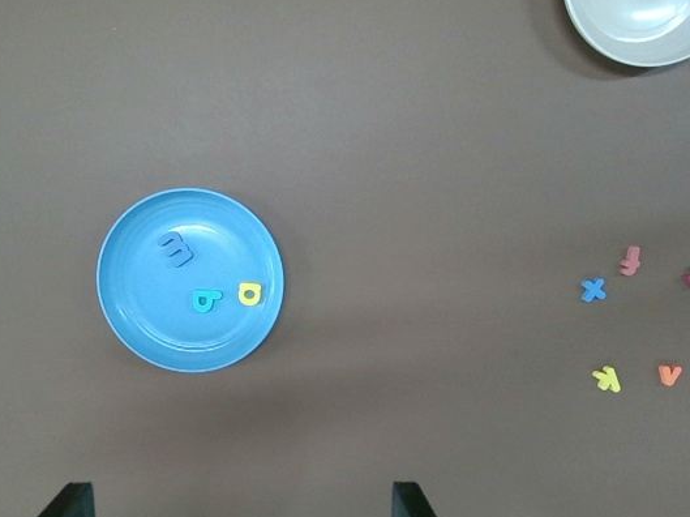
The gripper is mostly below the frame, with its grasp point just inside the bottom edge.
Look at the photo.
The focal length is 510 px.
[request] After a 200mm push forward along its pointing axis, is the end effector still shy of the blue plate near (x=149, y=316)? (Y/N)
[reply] Y.
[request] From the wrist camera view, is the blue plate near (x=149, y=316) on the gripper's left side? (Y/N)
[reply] Y.
